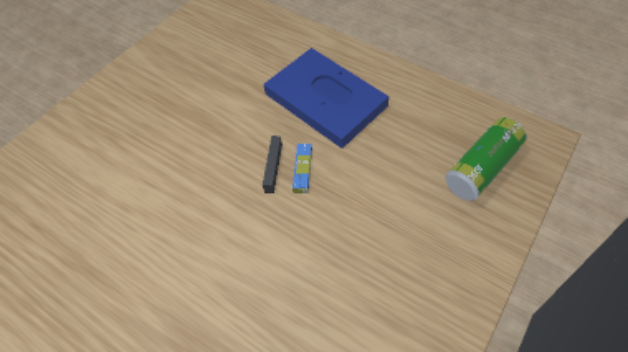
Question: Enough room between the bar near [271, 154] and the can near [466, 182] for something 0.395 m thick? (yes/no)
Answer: No

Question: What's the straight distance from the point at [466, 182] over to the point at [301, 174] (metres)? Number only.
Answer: 0.229

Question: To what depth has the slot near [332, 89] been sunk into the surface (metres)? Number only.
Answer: 0.007

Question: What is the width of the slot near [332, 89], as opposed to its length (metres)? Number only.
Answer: 0.038

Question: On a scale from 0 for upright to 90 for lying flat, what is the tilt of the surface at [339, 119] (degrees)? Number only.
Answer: 90

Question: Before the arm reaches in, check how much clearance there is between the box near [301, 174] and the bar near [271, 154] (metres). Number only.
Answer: 0.025

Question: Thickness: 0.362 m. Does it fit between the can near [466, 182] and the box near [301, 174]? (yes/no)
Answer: No

